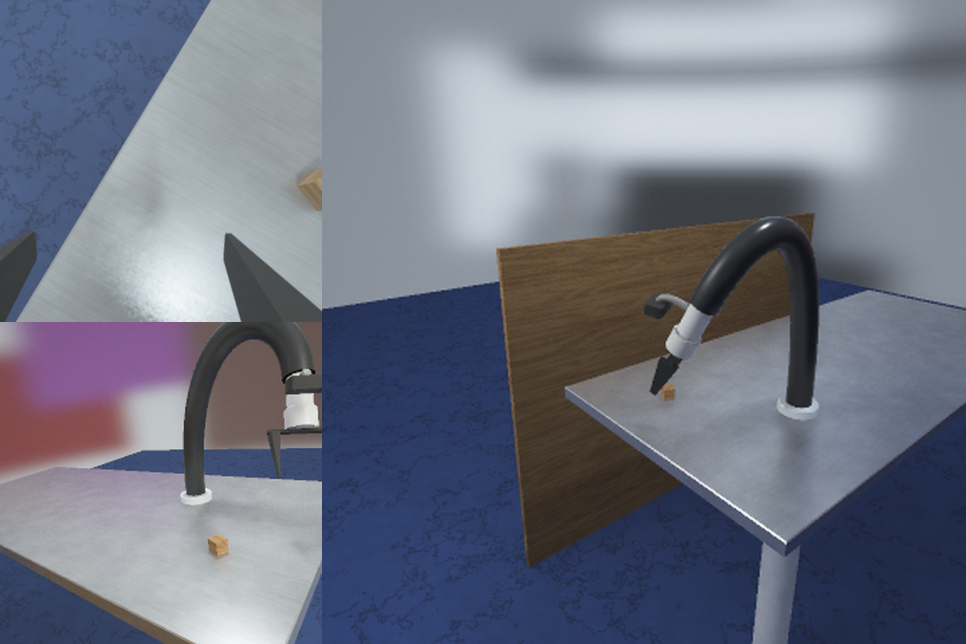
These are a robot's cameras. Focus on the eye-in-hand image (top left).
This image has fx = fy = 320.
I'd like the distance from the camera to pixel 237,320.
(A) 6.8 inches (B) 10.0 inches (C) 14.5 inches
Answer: (B) 10.0 inches
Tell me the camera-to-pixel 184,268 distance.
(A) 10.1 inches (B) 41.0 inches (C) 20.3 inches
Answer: (A) 10.1 inches
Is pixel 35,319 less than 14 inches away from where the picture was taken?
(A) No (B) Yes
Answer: (B) Yes
